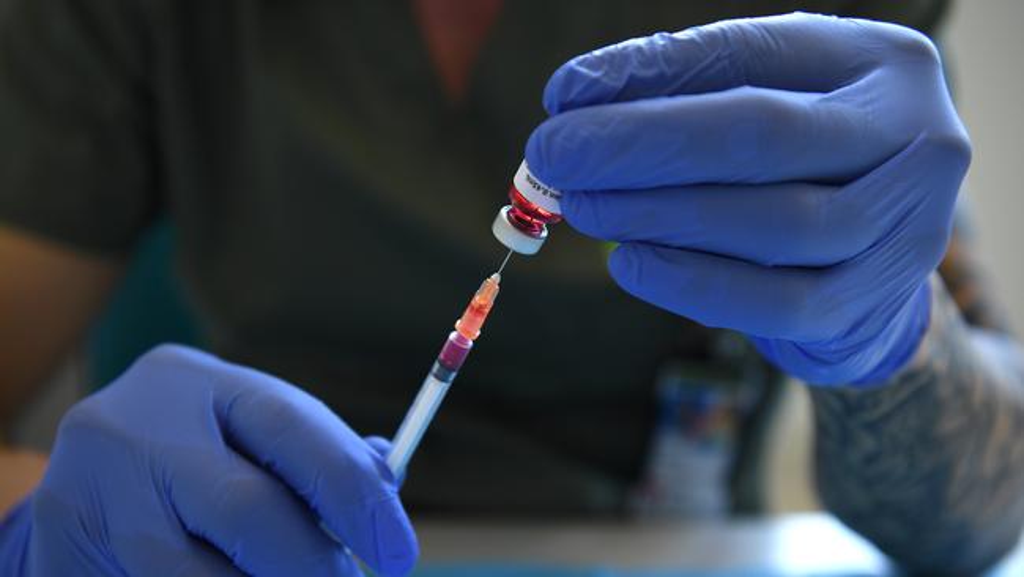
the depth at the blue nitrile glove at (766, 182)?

About 39.7 cm.

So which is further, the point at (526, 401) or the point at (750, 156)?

The point at (526, 401).

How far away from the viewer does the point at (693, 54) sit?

About 39.6 cm.

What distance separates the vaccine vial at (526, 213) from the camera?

About 41.2 cm.

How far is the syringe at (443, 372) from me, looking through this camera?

About 43.2 cm.

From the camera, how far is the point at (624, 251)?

About 40.6 cm.

